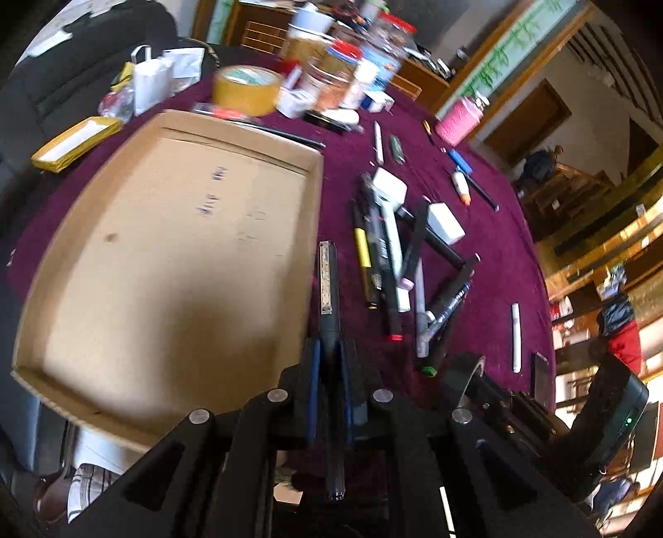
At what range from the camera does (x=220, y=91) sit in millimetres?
269

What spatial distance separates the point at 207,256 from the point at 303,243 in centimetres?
8.3

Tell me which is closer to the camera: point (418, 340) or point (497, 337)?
point (418, 340)

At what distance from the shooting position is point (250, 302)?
0.196 metres

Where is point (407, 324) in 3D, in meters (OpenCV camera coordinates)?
(0.081, 0.049, 0.258)

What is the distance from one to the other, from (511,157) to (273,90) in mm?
5366

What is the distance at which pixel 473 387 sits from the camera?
161 mm

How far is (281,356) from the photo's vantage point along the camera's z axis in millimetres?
177

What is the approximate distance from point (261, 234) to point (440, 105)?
1.346 m

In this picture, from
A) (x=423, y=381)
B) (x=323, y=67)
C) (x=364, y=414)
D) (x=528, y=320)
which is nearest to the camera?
(x=364, y=414)

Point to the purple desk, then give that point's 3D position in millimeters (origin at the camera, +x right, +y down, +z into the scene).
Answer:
(488, 264), at (283, -25, 392)

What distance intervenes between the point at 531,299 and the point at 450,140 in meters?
0.467

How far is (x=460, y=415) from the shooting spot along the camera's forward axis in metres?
0.064

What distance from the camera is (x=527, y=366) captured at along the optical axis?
331mm

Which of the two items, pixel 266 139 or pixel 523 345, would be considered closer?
pixel 266 139

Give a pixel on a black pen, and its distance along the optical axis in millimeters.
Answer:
(327, 282), 136 millimeters

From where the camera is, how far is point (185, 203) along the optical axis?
20.7cm

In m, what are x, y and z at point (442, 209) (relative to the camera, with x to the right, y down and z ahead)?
(0.169, -0.104, 0.347)

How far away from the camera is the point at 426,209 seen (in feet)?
1.022
